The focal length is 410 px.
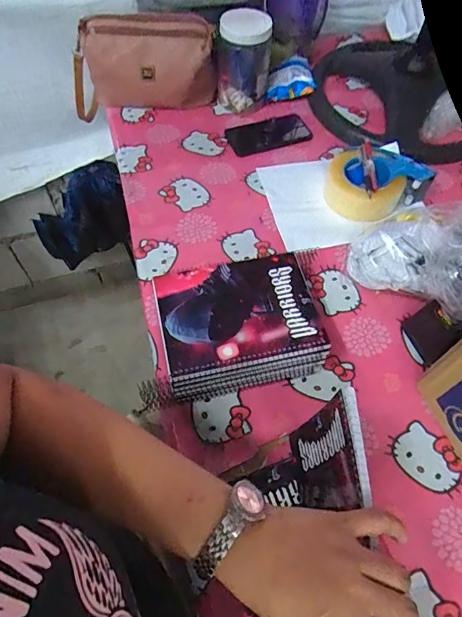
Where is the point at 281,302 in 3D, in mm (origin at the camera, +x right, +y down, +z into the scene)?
(66, -8, 540)

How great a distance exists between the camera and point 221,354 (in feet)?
1.626

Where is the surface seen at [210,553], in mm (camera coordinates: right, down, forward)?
(-14, 165, 277)

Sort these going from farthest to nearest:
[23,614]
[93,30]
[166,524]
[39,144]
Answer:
[39,144], [93,30], [166,524], [23,614]

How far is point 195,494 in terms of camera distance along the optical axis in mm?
289

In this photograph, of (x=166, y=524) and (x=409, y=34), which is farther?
(x=409, y=34)

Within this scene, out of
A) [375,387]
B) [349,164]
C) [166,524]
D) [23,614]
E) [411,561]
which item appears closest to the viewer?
[23,614]

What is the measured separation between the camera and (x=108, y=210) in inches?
42.48

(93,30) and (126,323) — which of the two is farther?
(126,323)

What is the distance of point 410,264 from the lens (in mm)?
563

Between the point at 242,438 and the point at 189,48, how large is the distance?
705mm

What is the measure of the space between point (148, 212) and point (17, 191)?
519 mm

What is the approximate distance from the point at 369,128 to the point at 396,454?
2.233 ft

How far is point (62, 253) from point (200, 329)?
0.800 m

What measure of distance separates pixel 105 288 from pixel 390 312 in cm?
114.2

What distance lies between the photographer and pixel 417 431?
522 mm

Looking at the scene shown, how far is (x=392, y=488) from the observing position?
0.489 meters

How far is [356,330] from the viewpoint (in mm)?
600

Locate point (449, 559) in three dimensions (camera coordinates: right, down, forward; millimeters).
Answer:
(237, 273, 446)

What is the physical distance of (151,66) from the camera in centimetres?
80.7

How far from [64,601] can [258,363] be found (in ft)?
1.090

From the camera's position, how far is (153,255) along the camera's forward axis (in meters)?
0.659

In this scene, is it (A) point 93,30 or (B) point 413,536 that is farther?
(A) point 93,30
